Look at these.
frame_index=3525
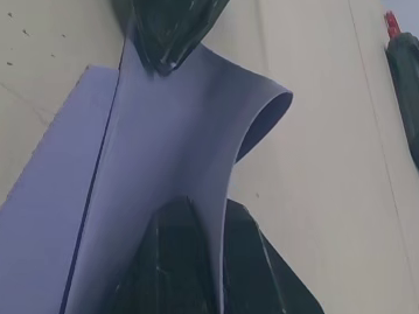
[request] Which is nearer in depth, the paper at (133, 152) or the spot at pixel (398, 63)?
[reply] the paper at (133, 152)
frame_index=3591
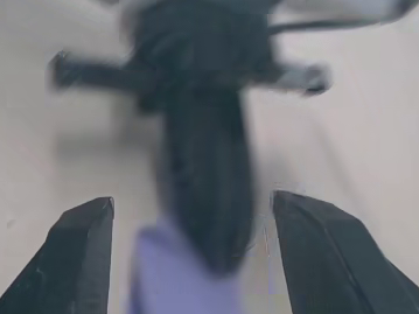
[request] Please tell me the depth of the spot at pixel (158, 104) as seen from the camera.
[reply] 19.4 cm
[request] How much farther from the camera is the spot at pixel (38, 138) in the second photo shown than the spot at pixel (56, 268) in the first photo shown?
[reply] 10.7 cm
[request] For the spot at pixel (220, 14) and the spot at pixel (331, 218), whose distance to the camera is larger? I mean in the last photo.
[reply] the spot at pixel (220, 14)
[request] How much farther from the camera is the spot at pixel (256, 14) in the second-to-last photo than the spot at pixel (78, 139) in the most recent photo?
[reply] 3.5 cm
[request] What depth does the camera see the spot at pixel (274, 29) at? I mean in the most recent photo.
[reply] 18.8 cm
